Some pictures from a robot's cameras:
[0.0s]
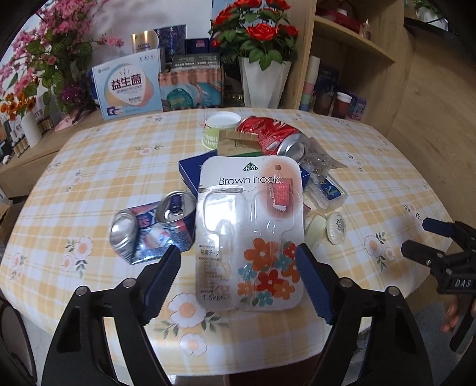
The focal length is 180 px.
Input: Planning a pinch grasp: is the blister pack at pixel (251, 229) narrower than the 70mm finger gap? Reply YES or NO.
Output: NO
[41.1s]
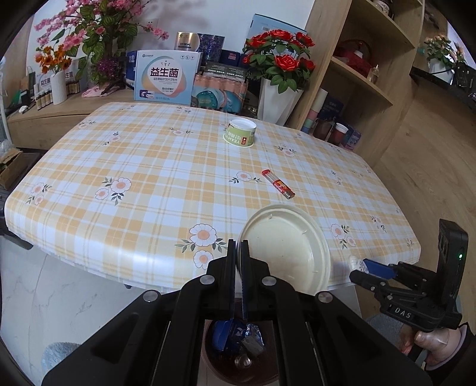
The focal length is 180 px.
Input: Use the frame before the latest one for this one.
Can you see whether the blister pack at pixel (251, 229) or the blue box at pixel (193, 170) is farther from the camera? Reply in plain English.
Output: That's the blue box.
